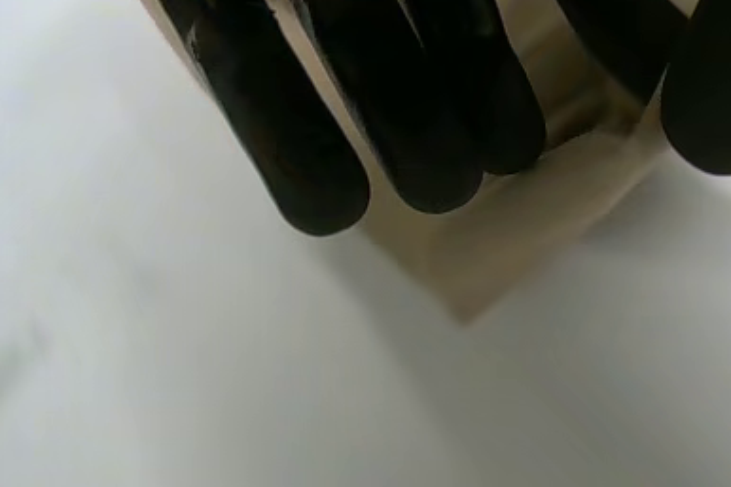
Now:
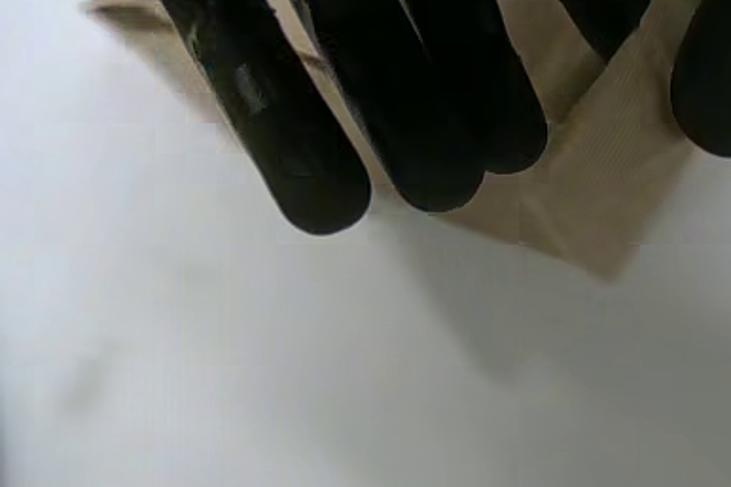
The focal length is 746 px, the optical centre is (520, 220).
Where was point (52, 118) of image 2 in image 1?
[59, 81]
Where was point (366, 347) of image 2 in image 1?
[317, 412]
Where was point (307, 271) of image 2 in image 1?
[277, 311]
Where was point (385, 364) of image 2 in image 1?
[333, 437]
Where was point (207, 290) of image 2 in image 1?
[164, 304]
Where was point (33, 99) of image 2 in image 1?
[46, 58]
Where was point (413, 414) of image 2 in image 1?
out of view
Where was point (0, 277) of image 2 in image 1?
out of view
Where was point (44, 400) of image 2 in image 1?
out of view
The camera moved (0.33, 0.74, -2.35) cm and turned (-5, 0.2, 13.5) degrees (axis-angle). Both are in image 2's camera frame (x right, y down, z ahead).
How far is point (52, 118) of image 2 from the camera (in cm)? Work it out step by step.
In image 1: (59, 81)
Lens distortion: small
Without the rotation = (59, 81) rotated by (5, -0.2, -13.5) degrees = (21, 127)
Parallax in x = 21 - 52 = -31 px
Pixels from centre = 21 - 520 = -499 px
Depth = (focal length * move right - pixels from centre * move ahead) / parallax = (746 * 0.33 - (-499) * (-2.35)) / (-31) = (246.18 - 1172.65) / (-31) = -926.47 / (-31) = 29.9 cm
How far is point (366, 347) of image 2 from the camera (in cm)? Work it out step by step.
In image 1: (317, 412)
Lens distortion: small
Without the rotation = (317, 412) rotated by (5, -0.2, -13.5) degrees = (360, 386)
Parallax in y = 386 - 347 = 39 px
Pixels from centre = 386 - 220 = 166 px
Depth = (focal length * move down - pixels from centre * move ahead) / parallax = (746 * 0.74 - 166 * (-2.35)) / 39 = (552.04 - (-390.1)) / 39 = 942.14 / 39 = 24.2 cm
